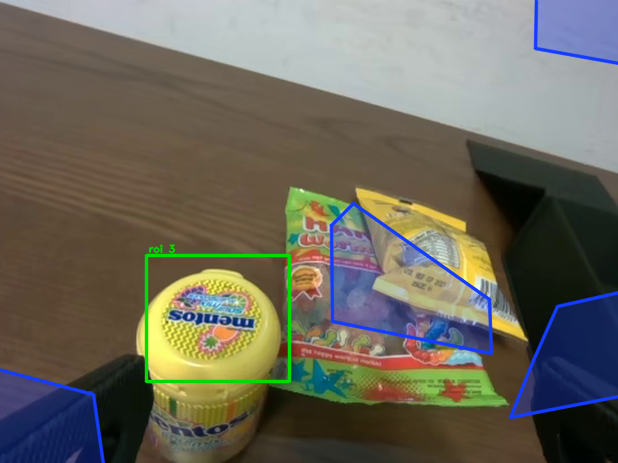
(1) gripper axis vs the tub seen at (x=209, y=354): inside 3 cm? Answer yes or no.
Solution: no
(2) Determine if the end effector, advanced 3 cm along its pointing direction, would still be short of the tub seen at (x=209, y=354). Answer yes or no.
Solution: yes
